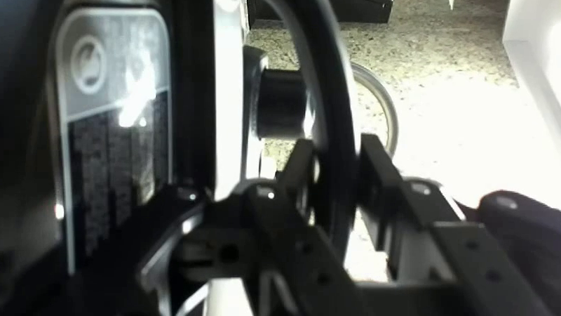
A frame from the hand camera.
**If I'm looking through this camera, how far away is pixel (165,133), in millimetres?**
about 130mm

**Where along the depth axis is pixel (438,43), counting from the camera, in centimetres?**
about 117.1cm

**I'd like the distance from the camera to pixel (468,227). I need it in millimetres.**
about 110mm

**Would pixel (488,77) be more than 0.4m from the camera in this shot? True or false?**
true

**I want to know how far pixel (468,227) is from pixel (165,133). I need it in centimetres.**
about 7.3cm

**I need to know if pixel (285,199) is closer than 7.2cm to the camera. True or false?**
false

